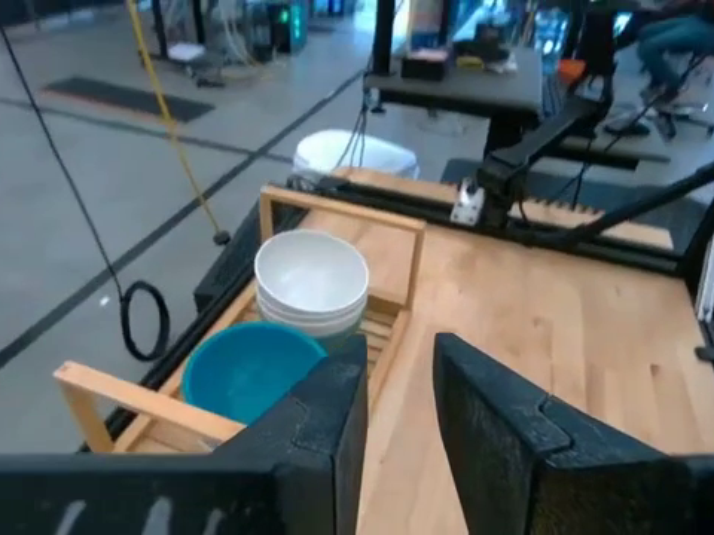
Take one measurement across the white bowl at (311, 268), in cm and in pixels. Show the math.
Actual size ≈ 14.9 cm
Edge pixels: (255, 271), (368, 271)
Apparent size = 368 − 255 = 113 px
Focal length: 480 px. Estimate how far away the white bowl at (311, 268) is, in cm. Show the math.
Distance = focal length × actual size ÷ apparent size = 480 × 14.9 ÷ 113 = 63.3 cm
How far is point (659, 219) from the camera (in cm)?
102.2
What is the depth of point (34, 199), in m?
2.523
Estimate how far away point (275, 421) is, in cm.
6.6
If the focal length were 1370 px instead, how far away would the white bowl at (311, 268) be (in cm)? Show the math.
Distance = focal length × actual size ÷ apparent size = 1370 × 14.9 ÷ 113 = 180.6 cm
